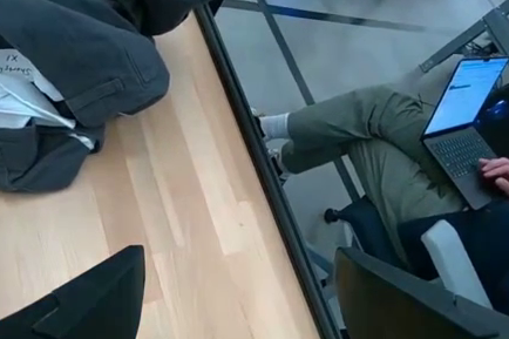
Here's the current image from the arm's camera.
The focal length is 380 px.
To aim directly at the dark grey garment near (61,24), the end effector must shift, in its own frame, up.
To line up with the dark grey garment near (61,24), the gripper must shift left.
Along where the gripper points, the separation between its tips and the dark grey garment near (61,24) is 29.5 centimeters.
